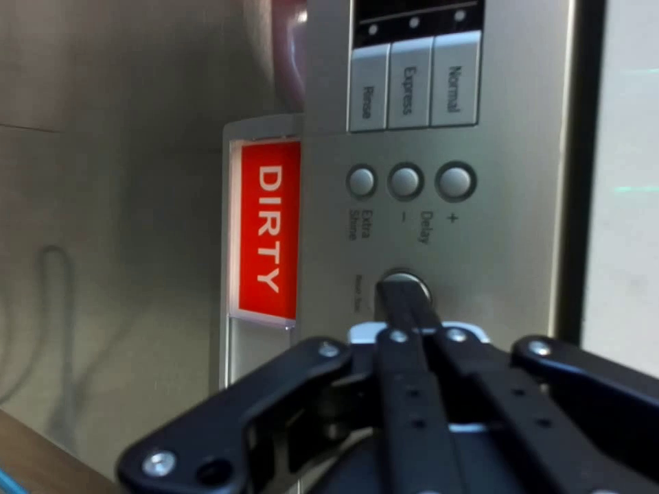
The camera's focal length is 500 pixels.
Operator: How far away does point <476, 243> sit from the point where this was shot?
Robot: Estimated at 6.5in.
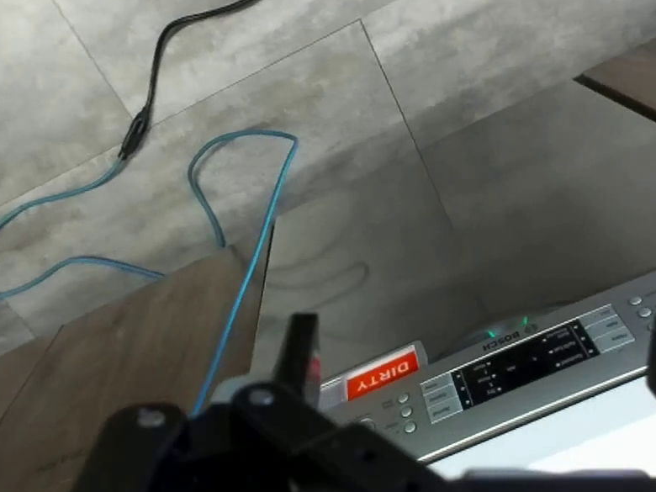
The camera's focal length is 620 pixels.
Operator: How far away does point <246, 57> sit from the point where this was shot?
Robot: Estimated at 43.5in.
